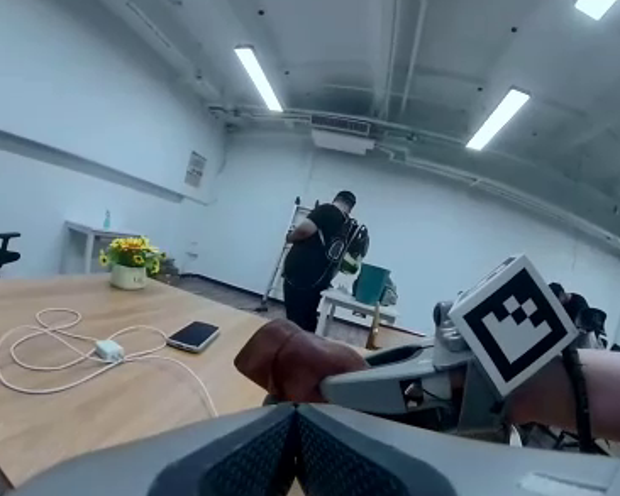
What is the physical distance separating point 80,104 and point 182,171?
1880 mm

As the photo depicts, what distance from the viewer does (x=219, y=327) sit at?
0.65 m

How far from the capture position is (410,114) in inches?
148.53

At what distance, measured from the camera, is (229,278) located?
14.321 ft

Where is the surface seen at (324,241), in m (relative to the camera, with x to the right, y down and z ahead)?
(0.110, -0.053, 1.962)

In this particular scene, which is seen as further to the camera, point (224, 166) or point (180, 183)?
point (224, 166)

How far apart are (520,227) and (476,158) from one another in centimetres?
137.1

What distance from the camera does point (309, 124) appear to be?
417.7 cm

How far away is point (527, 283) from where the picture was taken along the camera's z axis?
12.9 cm

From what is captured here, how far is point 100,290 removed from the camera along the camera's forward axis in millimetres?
638

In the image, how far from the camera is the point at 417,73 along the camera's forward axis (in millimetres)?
2908

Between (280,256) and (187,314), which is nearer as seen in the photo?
(187,314)

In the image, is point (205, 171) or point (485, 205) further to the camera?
point (205, 171)

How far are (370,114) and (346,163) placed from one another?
2.897 feet

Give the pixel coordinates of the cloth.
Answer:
(285, 359)

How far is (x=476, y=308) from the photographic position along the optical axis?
0.14m

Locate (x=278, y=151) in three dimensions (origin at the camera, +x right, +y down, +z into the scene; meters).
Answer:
(-0.545, -1.743, 4.508)

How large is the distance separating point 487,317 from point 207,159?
189.75 inches
